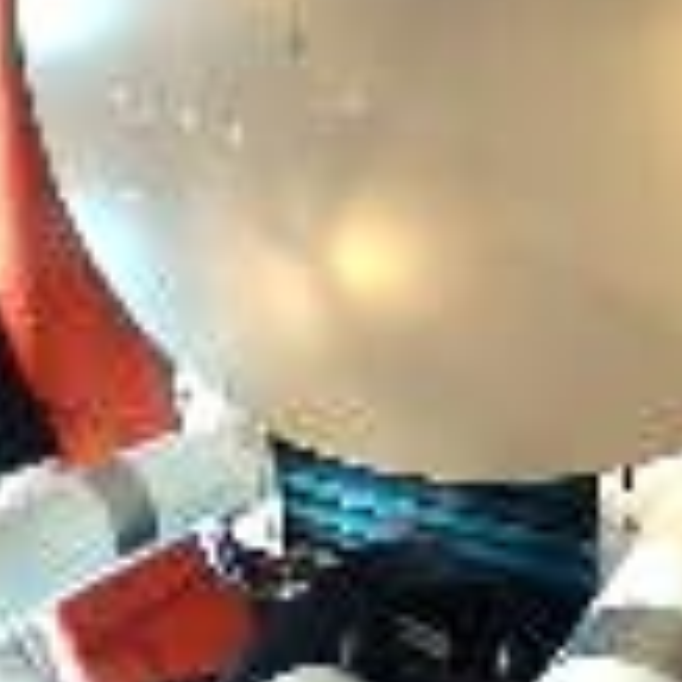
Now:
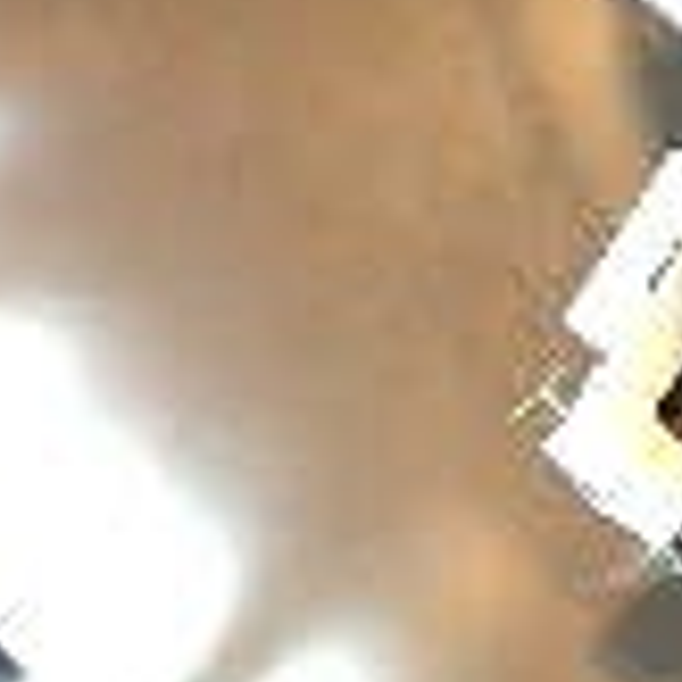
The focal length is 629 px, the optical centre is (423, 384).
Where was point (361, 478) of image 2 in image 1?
[585, 66]
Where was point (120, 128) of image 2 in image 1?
out of view
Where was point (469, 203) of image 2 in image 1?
out of view
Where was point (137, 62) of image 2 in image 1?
out of view
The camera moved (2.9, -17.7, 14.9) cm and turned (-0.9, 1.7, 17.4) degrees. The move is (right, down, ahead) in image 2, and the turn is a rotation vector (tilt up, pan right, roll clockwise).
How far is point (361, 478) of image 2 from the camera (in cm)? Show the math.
Same point in image 1: (585, 66)
Lens distortion: too large to triangulate
Depth: about 10.9 cm
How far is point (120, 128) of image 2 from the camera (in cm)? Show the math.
Same point in image 1: out of view, so can't triangulate
Depth: about 9.7 cm
